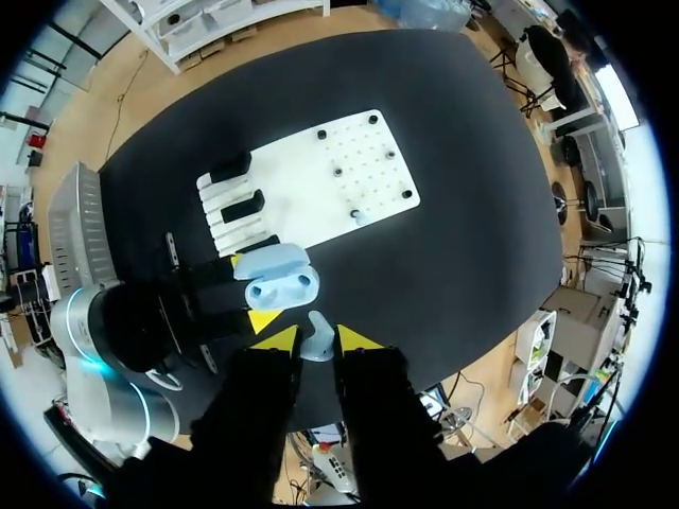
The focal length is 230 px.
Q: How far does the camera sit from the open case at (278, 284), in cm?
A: 14.2 cm
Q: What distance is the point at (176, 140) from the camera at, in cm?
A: 28.8 cm
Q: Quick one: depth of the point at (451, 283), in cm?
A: 31.4 cm
